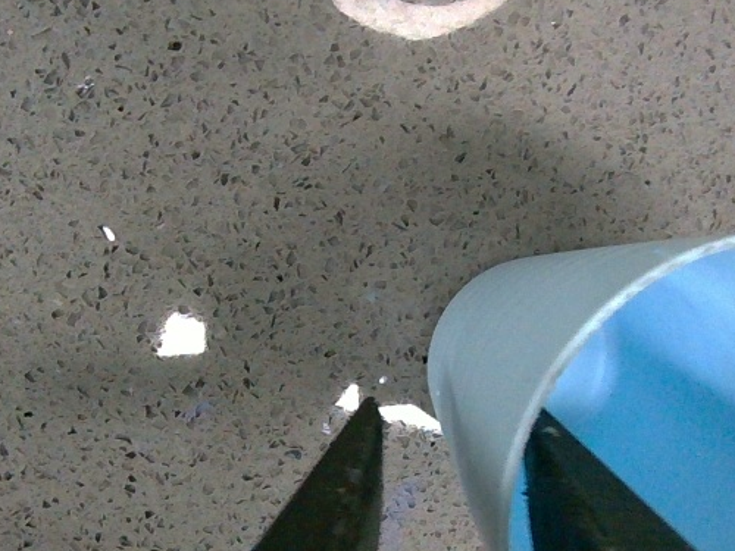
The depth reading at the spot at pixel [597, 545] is 66 millimetres.
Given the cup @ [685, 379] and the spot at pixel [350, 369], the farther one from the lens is the spot at pixel [350, 369].
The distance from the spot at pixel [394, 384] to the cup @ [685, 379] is 71 millimetres.
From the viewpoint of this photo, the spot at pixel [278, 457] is 152 millimetres away.
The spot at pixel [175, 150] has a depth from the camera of 142 millimetres.
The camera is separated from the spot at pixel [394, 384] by 155 millimetres.
